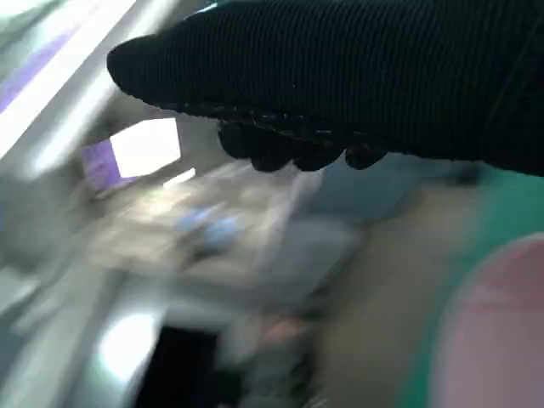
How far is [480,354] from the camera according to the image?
0.231 m

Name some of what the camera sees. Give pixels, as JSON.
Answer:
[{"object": "glove", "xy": [357, 76]}]
